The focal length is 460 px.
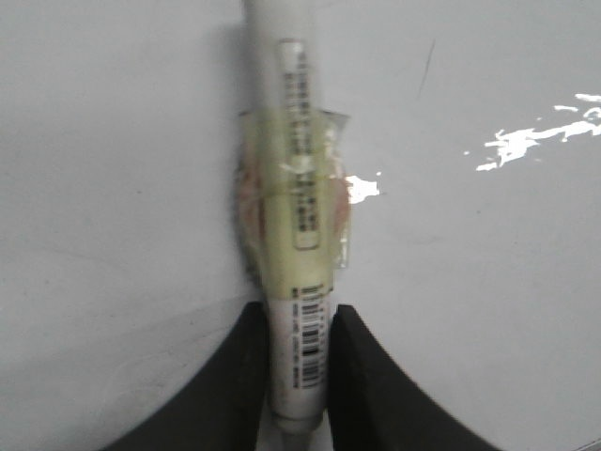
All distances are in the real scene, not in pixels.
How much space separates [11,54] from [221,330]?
8.6 centimetres

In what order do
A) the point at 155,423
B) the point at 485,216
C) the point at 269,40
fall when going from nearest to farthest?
the point at 155,423 < the point at 269,40 < the point at 485,216

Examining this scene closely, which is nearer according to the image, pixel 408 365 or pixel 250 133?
pixel 250 133

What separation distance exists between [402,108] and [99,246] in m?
0.090

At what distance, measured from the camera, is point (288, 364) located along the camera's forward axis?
4.00 inches

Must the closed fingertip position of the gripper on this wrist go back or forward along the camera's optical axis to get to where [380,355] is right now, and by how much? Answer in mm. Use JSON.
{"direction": "back", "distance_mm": 27}

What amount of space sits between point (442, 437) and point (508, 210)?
91 mm

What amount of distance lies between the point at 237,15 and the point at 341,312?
0.081 m

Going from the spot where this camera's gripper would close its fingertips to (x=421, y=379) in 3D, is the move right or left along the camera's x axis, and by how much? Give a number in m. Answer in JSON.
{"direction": "right", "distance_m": 0.035}

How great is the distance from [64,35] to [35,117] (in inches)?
0.85

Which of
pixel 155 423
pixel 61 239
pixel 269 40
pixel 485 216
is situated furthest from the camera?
pixel 485 216

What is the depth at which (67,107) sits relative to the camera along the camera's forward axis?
11.6 cm

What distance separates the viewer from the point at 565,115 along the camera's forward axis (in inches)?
5.57

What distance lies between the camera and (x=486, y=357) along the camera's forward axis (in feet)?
0.459

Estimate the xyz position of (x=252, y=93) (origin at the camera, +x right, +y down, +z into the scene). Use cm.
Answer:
(-1.3, -3.0, 12.5)

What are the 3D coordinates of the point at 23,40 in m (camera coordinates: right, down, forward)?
(-0.067, -0.040, 0.114)

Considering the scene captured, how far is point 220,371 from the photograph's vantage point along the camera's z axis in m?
0.080

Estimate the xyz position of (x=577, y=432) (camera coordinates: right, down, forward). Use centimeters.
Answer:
(8.7, 7.1, 14.7)

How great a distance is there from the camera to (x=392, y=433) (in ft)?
0.212

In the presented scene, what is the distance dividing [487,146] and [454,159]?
0.037 feet

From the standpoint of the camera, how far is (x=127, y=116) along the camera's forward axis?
119mm

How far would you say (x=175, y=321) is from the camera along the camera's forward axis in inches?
4.82

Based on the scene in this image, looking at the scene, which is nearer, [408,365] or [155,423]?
[155,423]

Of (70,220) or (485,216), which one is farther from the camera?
(485,216)

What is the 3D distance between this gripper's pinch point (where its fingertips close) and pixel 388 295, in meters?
0.031

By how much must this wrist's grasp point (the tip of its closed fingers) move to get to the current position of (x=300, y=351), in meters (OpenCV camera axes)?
(0.000, -0.001, -0.015)

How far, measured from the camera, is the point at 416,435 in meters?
0.064
